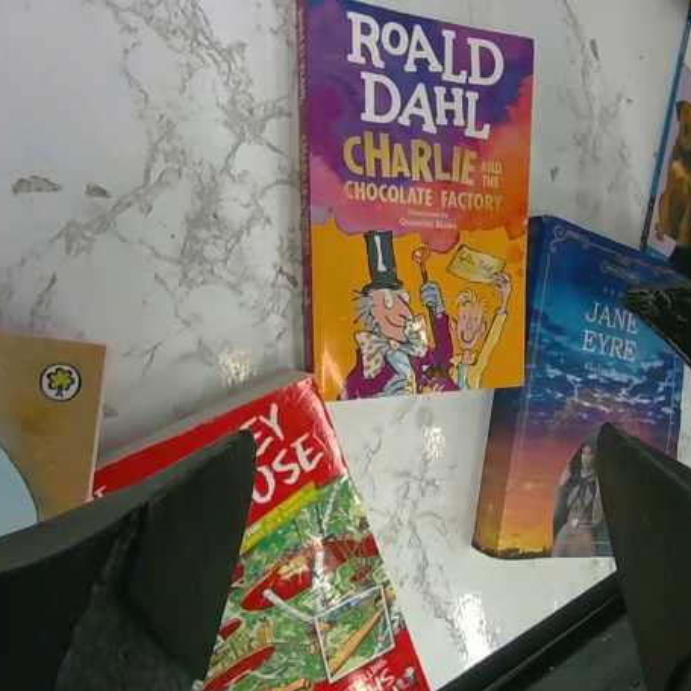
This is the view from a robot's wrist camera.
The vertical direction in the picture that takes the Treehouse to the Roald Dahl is up.
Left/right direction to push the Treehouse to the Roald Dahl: right.
